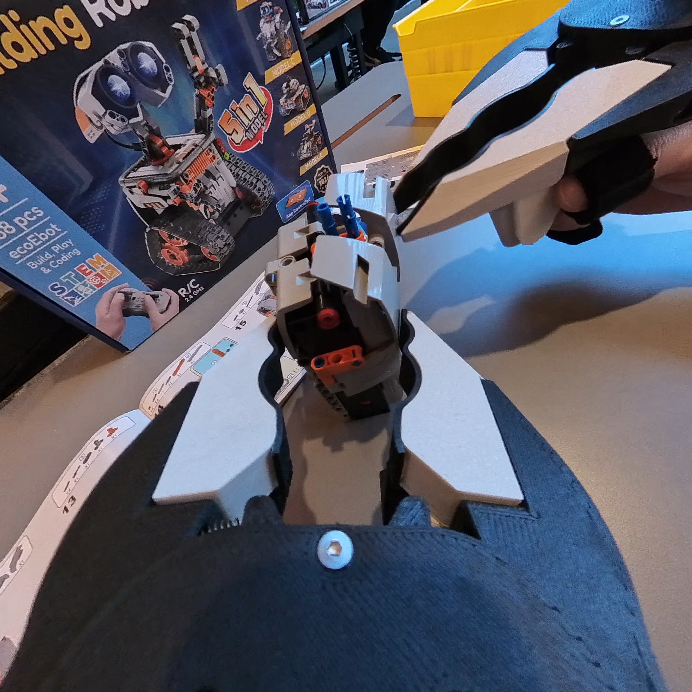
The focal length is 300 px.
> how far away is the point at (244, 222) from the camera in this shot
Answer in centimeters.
~32.1 cm.
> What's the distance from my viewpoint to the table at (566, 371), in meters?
~0.178 m.
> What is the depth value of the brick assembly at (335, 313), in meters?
~0.105 m.
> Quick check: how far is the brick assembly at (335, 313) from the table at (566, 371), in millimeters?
~155 mm.
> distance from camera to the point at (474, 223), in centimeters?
~27.2 cm.
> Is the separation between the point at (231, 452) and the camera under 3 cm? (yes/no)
No.
